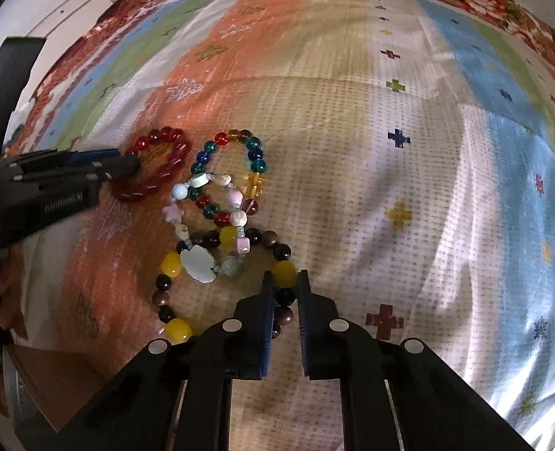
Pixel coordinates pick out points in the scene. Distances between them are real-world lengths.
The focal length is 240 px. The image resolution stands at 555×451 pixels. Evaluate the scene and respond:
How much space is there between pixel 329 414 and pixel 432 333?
0.07m

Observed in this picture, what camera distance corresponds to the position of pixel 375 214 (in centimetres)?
12.3

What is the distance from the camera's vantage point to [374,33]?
0.19 m

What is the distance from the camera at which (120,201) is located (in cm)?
15.7

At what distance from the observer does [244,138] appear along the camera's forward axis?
0.15 meters

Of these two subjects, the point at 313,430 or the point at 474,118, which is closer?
the point at 313,430

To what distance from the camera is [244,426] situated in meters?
0.09

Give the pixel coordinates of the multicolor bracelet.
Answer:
[231,174]

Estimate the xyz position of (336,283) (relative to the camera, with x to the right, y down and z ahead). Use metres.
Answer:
(0.029, 0.029, 0.115)

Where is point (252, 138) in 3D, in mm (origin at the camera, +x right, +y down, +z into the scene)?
(-16, -56, 150)

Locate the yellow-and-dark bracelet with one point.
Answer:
[228, 271]

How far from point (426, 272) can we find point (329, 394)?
8.0cm

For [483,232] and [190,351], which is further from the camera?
[483,232]

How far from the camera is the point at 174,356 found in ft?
0.22

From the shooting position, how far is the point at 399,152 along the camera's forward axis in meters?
0.13

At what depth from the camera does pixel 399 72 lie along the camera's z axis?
6.31 inches

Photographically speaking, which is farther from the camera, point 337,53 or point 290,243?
point 337,53

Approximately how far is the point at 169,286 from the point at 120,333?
5.3cm

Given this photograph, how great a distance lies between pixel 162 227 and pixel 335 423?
15.0cm
